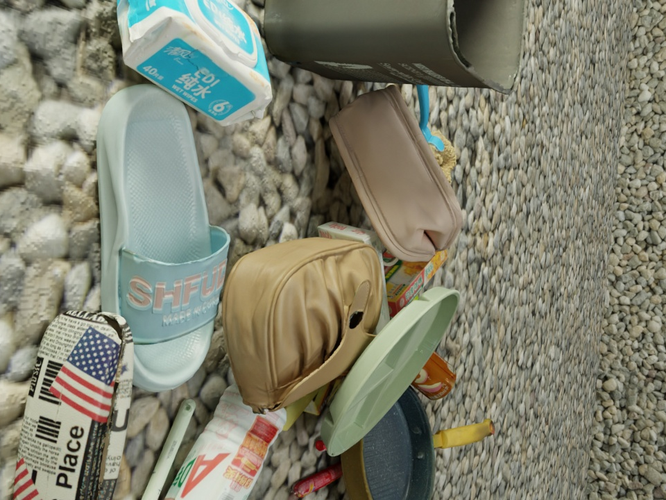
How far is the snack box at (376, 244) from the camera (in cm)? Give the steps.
Opposite edges: (329, 222), (386, 324)
Physical span ≈ 13.8 cm
Apparent span = sqrt((386 - 329)^2 + (324 - 222)^2) = 117 px
Focal length ≈ 640 px
Depth = focal length * physical span / apparent span = 640 * 13.8 / 117 = 75.5 cm
